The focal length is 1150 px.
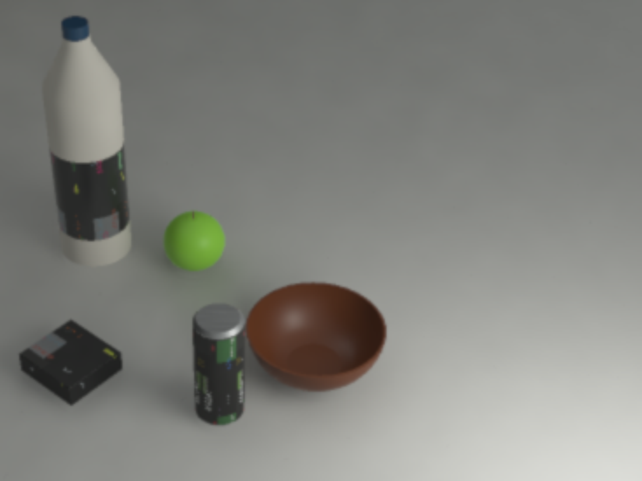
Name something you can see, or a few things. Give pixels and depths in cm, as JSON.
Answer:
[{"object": "bowl", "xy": [315, 334], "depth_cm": 133.1}, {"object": "bottle", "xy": [86, 149], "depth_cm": 131.5}, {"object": "can", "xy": [219, 362], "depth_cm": 116.0}, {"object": "box", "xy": [70, 362], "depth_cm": 124.8}]

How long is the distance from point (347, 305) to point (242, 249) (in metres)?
0.20

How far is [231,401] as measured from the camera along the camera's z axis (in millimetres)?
1200

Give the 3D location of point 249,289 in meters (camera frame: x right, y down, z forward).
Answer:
(-0.087, 0.060, 1.400)

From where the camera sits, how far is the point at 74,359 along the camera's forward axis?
125.2 centimetres

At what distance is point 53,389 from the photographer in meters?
1.24

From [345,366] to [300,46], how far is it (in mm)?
747

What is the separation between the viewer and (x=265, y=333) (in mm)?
1304

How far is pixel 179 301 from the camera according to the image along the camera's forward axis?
137.6 cm

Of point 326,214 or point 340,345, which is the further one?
point 326,214

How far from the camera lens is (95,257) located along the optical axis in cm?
141.3

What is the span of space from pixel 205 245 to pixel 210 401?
24.7 cm

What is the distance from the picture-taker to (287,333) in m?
1.32

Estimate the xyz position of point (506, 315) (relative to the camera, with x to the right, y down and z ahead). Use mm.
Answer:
(221, 90, 1384)

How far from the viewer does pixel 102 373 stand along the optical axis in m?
1.25

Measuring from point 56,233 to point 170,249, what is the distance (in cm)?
17.7
